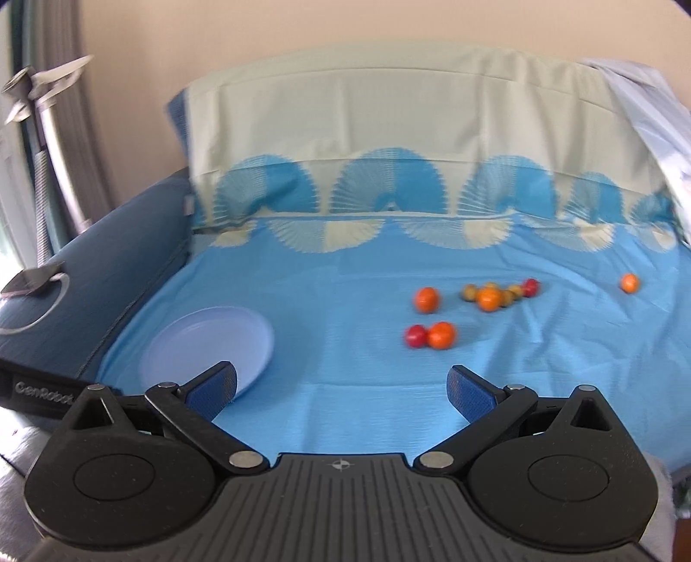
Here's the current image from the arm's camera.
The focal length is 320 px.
### Which is nearer in depth, the backrest at (388, 129) or pixel (457, 371)?
A: pixel (457, 371) B: the backrest at (388, 129)
A

### Tell me which of pixel (484, 442) and pixel (275, 264) sits nearer to the lens.
A: pixel (484, 442) B: pixel (275, 264)
A

### Estimate the camera's range to pixel (549, 294).
A: 36.5 inches B: 17.8 inches
B

### Which of these is closer to the viewer: pixel (249, 254) or pixel (394, 425)?
A: pixel (394, 425) B: pixel (249, 254)
A

### Pixel (249, 254) from the backrest at (388, 129), distance?
A: 16.0 inches B: 30.7 inches C: 8.3 inches D: 59.0 inches
A

### How far away from the viewer does pixel (339, 215) sit?
A: 14.7 inches B: 28.6 inches C: 55.7 inches
B

### what's the real distance pixel (275, 264) to pixel (549, 294)
A: 36.0 inches B: 19.6 inches C: 10.7 inches D: 5.8 inches
B

